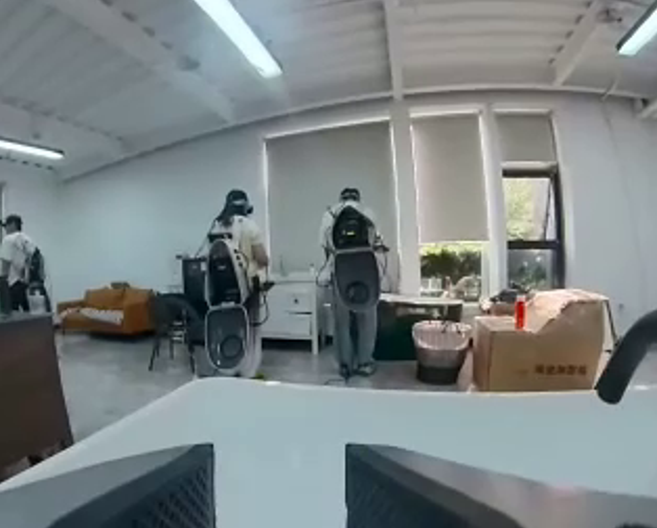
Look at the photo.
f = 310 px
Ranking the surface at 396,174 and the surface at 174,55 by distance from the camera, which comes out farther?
the surface at 396,174
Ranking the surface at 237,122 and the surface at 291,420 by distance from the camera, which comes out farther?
the surface at 237,122
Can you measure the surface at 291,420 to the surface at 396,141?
approximately 11.3 feet
